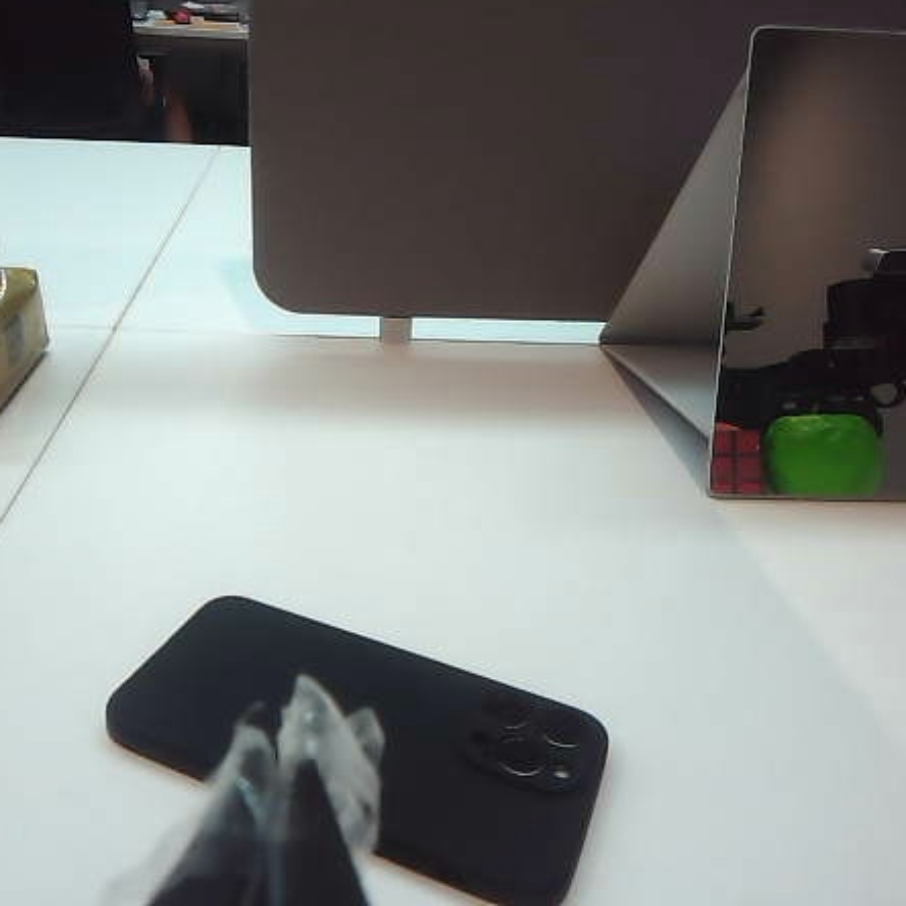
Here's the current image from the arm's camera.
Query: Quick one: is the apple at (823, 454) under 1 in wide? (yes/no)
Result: no
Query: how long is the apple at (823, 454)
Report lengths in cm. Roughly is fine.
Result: 6
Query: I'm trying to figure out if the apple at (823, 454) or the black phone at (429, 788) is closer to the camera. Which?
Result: black phone
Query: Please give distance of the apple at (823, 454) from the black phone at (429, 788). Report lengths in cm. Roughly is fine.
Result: 30
